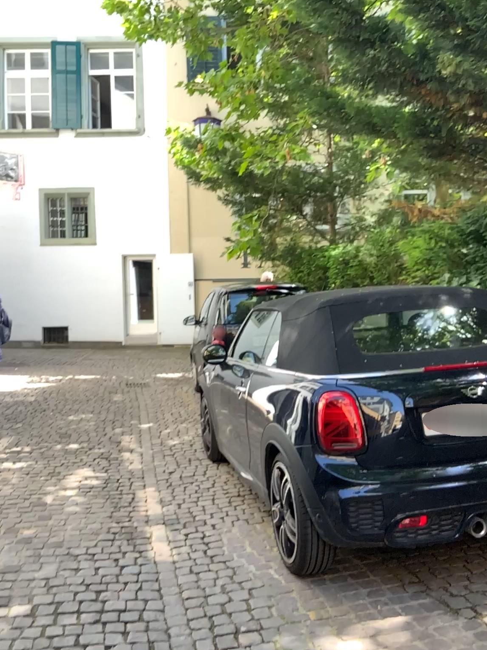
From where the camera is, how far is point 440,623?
2870 millimetres

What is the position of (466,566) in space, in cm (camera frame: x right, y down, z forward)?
(111, 120, 340)

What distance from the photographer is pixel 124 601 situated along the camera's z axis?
10.8 feet

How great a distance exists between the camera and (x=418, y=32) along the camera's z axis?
4551 mm

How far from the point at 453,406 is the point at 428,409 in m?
0.14

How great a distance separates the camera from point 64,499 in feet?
15.7

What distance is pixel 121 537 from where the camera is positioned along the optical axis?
4088mm

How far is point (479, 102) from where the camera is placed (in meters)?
4.74

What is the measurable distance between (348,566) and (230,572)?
24.0 inches

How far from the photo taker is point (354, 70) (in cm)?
491

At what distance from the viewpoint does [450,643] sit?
107 inches

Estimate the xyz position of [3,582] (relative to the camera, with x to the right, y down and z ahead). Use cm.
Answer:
(-120, 129, 350)

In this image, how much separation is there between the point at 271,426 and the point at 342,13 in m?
3.09

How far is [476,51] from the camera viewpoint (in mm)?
4584

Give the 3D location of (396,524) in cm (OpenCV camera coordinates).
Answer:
(70, 92, 313)
